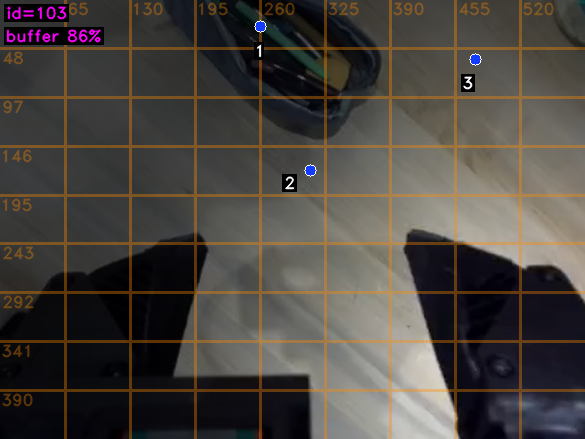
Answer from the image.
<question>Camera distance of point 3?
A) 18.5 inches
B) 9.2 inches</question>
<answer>A)</answer>
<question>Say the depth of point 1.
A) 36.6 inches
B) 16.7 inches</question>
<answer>B)</answer>
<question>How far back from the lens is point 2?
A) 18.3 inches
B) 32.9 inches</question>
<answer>A)</answer>
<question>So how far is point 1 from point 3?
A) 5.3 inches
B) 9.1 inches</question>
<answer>B)</answer>
